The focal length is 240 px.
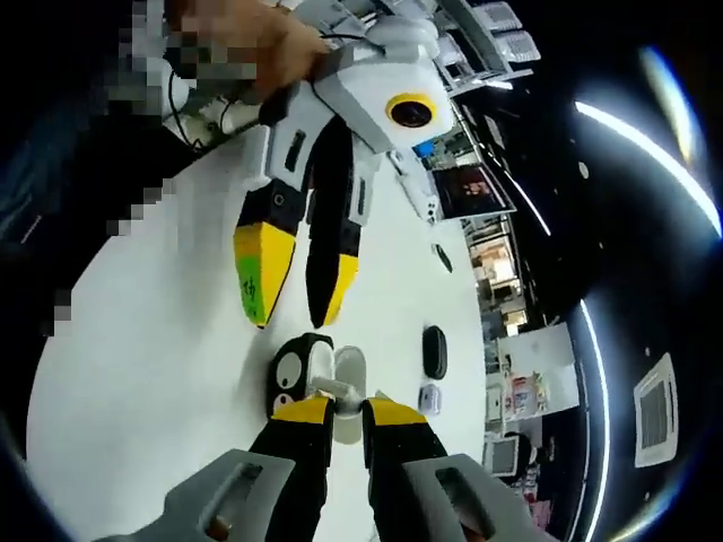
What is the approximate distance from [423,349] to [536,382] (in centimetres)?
384.0

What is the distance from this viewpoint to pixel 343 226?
13.8 cm

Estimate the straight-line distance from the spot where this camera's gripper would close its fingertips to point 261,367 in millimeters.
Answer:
71

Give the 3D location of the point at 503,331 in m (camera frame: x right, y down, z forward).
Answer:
(3.287, 0.985, 4.384)

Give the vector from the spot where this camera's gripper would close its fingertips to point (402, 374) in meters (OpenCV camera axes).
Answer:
(0.053, 0.057, 0.158)

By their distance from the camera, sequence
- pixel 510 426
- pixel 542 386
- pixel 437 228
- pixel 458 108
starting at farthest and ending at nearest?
pixel 458 108 → pixel 510 426 → pixel 542 386 → pixel 437 228

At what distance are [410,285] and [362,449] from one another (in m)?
0.263

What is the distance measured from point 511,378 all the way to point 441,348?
3.689 metres

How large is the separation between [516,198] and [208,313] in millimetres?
5997

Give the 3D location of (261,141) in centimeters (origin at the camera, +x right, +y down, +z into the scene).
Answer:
(-4.1, -6.5, 8.7)

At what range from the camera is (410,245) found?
0.436 meters

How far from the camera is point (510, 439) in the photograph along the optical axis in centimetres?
163.0

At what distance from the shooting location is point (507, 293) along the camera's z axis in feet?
15.619

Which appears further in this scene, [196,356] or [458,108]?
[458,108]

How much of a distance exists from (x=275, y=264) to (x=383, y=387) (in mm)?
199

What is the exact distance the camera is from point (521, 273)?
4555mm

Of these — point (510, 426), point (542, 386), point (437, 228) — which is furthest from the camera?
point (510, 426)

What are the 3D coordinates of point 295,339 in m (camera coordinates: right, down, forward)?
(-0.034, 0.031, 0.136)

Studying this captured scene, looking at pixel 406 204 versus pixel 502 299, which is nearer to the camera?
pixel 406 204

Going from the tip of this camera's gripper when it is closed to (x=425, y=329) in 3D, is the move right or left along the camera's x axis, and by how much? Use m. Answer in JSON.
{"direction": "right", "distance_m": 0.113}

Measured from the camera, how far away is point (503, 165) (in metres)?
4.208

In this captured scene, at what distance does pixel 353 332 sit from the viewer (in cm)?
22.7

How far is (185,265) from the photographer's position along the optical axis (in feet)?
0.377

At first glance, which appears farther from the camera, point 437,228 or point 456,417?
point 437,228

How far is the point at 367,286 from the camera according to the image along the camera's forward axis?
27.1 cm

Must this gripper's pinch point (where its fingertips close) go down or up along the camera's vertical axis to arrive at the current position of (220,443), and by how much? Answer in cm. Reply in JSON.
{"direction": "down", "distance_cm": 3.5}

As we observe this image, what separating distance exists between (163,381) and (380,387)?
0.207 meters
